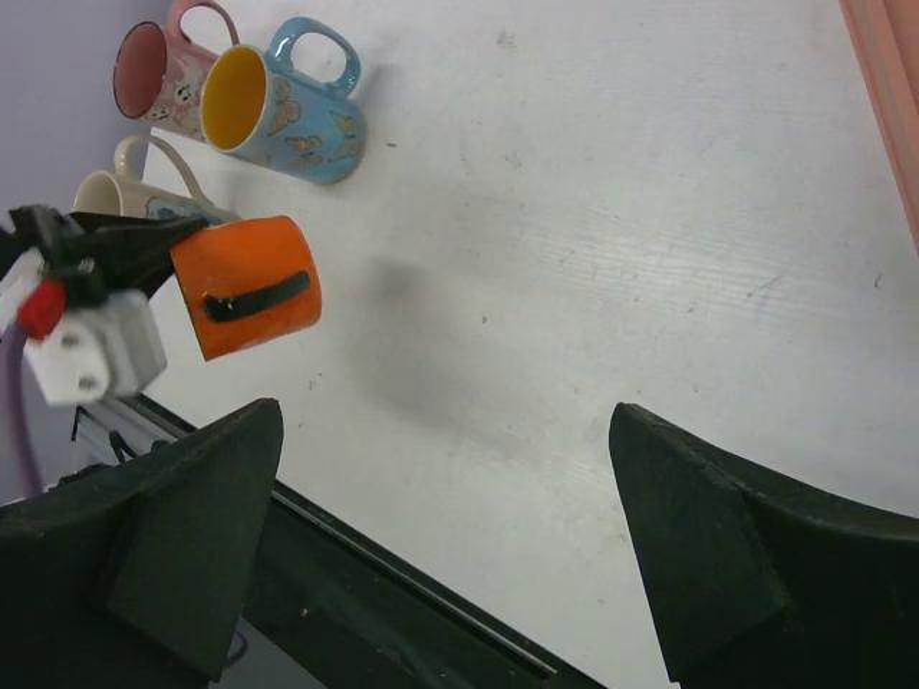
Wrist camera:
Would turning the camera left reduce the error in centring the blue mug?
Yes.
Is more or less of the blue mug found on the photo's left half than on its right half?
More.
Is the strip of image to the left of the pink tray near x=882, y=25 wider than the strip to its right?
Yes.
